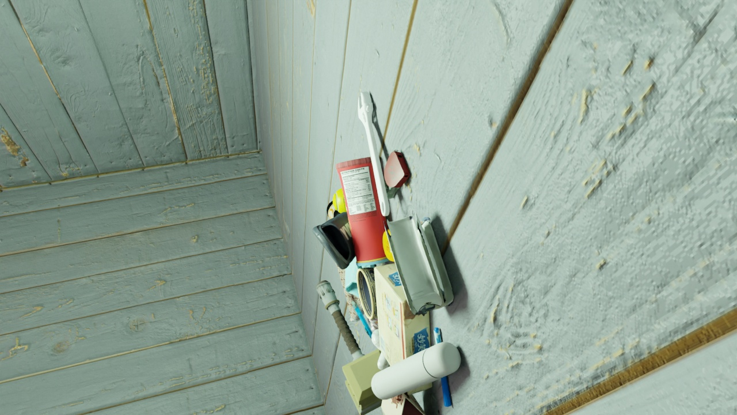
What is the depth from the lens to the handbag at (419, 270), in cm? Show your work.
Edge pixels: (404, 218), (434, 309)
Physical size across the line of sight ~ 15.9 cm
Size in the image = sqrt((434 - 404)**2 + (309 - 218)**2) = 96 px
Focal length ~ 530 px
Distance from the camera = focal length * physical size / size in the image = 530 * 15.9 / 96 = 87.8 cm
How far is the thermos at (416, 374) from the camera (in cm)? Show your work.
Edge pixels: (372, 391), (459, 351)
Physical size across the line of sight ~ 16.5 cm
Size in the image = sqrt((459 - 372)**2 + (391 - 351)**2) = 96 px
Distance from the camera = focal length * physical size / size in the image = 530 * 16.5 / 96 = 91.1 cm
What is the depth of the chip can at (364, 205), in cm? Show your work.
Edge pixels: (353, 159), (376, 264)
Physical size across the line of sight ~ 22.1 cm
Size in the image = sqrt((376 - 353)**2 + (264 - 159)**2) = 107 px
Distance from the camera = focal length * physical size / size in the image = 530 * 22.1 / 107 = 109.5 cm
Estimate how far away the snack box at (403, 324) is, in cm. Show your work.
Edge pixels: (392, 263), (402, 360)
Physical size across the line of sight ~ 19.1 cm
Size in the image = sqrt((402 - 392)**2 + (360 - 263)**2) = 98 px
Distance from the camera = focal length * physical size / size in the image = 530 * 19.1 / 98 = 103.3 cm
